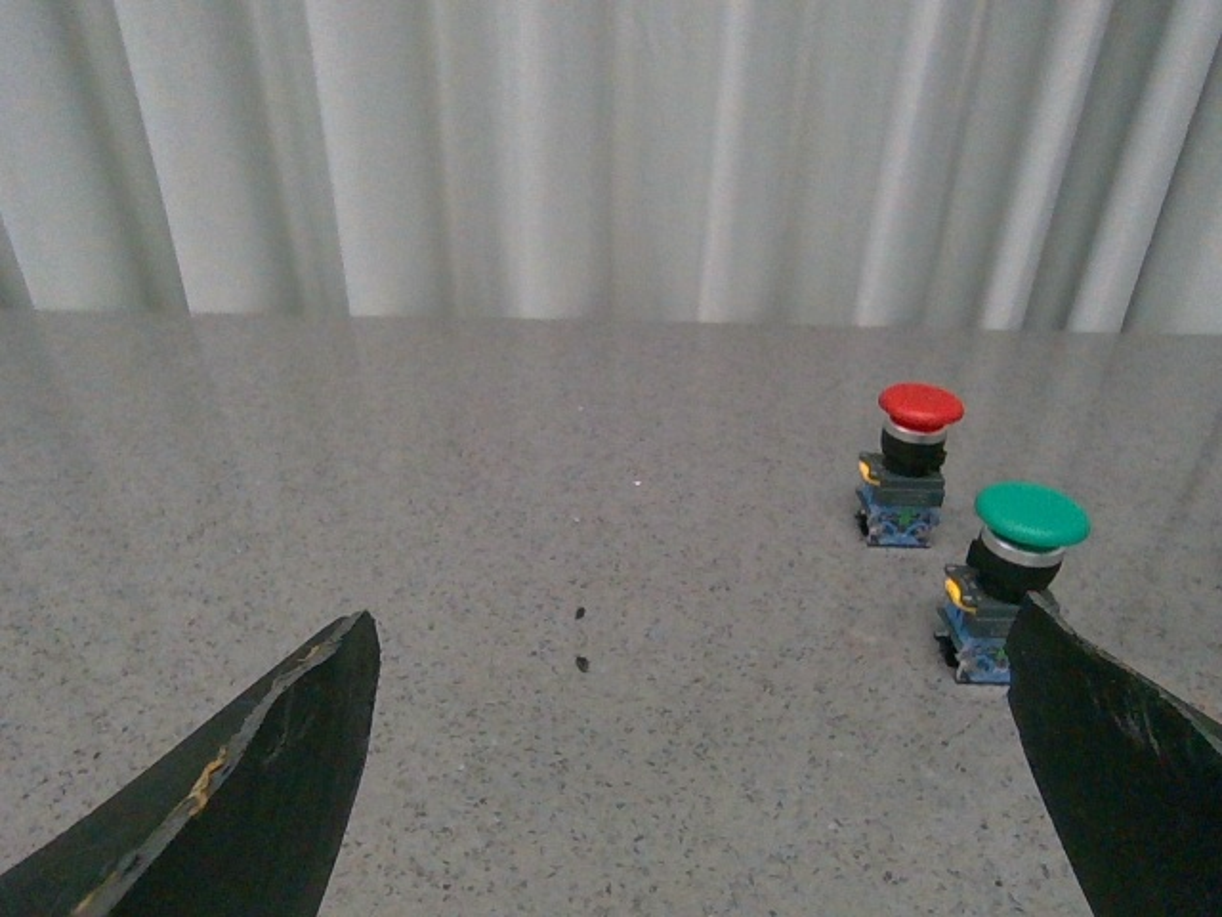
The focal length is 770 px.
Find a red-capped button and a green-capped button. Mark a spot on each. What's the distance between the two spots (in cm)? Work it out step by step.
Red-capped button: at (927, 409), depth ≈ 35.0 cm
Green-capped button: at (1028, 514), depth ≈ 27.4 cm
Gap in the image plane ≈ 4.4 cm
Depth gap = 35.0 − 27.4 = 7.6 cm
Total distance = √(gap in the image plane² + depth gap²) = √(4.4² + 7.6²) = 8.8 cm
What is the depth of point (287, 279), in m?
0.708
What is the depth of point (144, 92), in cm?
60.1
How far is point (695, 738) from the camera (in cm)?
27.5
